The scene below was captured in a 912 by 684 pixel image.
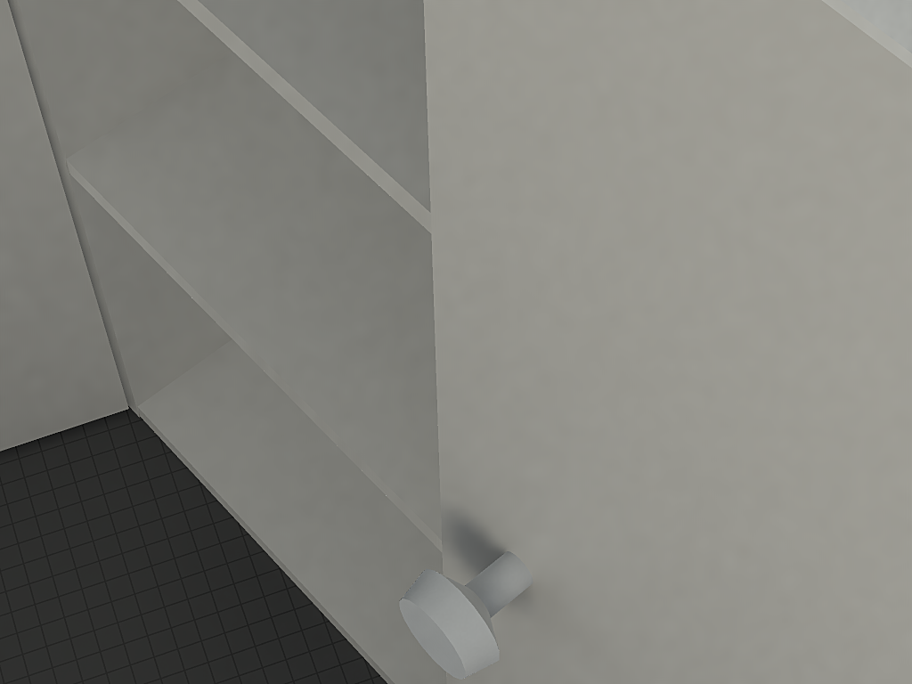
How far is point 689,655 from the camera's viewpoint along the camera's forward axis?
0.415 m

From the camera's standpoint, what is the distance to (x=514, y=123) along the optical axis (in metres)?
0.332

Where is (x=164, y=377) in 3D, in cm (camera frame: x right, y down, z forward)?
(-11.5, 1.4, 76.5)

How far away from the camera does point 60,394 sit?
74.5cm

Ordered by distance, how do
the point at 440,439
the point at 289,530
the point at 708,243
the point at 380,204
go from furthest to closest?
the point at 289,530
the point at 380,204
the point at 440,439
the point at 708,243

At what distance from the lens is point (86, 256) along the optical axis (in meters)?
0.685

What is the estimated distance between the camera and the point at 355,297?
602 millimetres

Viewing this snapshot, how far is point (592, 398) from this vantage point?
0.375 meters

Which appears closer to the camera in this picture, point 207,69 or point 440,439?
point 440,439

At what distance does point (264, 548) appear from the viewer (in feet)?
2.422

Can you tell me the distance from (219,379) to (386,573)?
109 millimetres

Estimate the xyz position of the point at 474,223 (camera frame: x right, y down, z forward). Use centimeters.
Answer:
(0.3, -2.3, 37.0)

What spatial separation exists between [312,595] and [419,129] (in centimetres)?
32.3

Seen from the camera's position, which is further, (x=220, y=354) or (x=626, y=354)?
(x=220, y=354)

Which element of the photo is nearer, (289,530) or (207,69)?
(207,69)

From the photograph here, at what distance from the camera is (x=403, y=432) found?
576mm

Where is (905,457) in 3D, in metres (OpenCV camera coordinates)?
(0.069, 0.018, 0.296)

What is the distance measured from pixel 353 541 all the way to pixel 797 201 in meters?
0.474

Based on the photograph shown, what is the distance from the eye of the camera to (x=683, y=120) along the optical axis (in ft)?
0.947

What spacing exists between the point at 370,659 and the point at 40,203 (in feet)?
0.670

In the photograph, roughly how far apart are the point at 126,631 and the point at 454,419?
319mm

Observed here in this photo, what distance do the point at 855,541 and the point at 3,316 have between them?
1.429ft

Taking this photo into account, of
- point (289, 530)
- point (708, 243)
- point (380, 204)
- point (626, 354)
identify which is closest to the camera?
point (708, 243)
